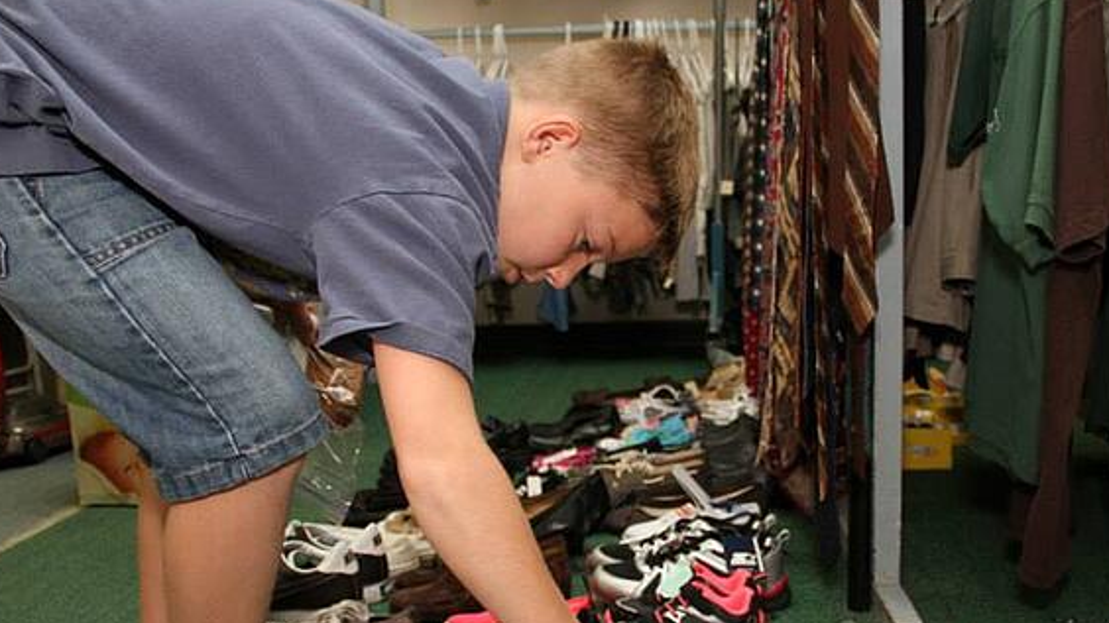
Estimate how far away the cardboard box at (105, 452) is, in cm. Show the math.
Edges: (68, 385), (84, 507)
Real size: about 28.2 cm
Size in pixels = sqrt((84 - 68)^2 + (507 - 385)^2) = 123 px
Focal length: about 1090 px
Depth = focal length * real size / size in pixels = 1090 * 28.2 / 123 = 249.9 cm
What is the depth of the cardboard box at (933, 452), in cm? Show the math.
Edges: (902, 448), (955, 448)
Real size: about 13.3 cm
Size in pixels = 955 - 902 = 53 px
Depth = focal length * real size / size in pixels = 1090 * 13.3 / 53 = 273.5 cm
